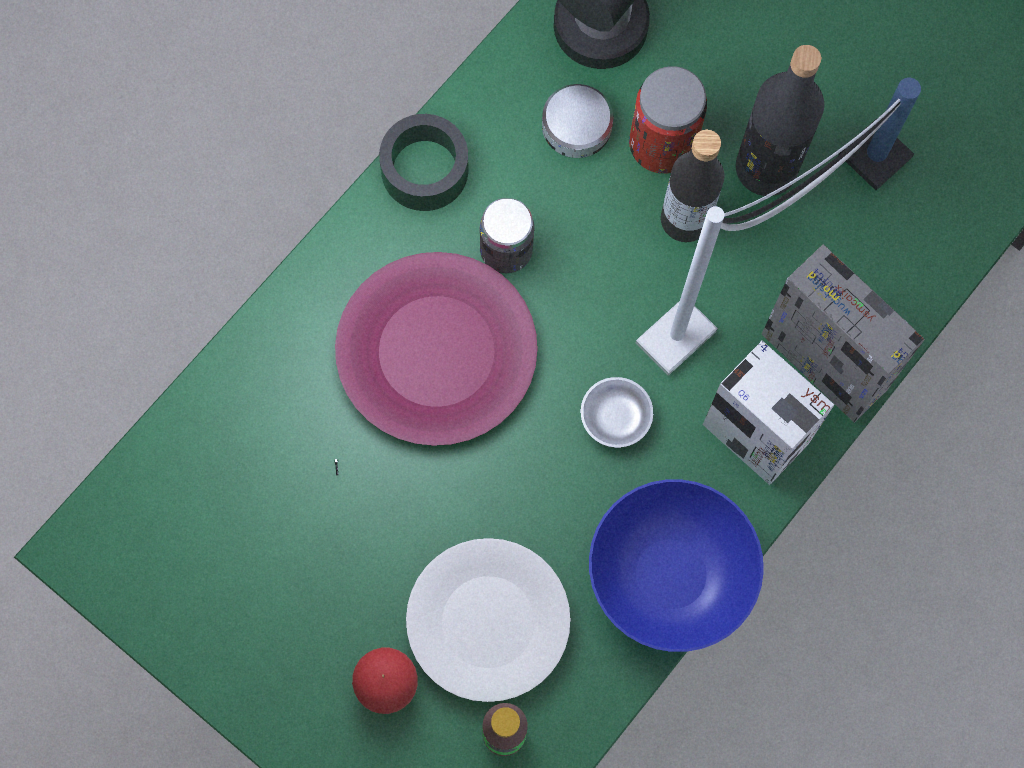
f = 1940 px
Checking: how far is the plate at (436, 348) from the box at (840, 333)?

0.5 m.

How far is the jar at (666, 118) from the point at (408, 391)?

0.4 m.

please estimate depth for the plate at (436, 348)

2.3 m.

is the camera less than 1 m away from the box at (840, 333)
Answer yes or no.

No.

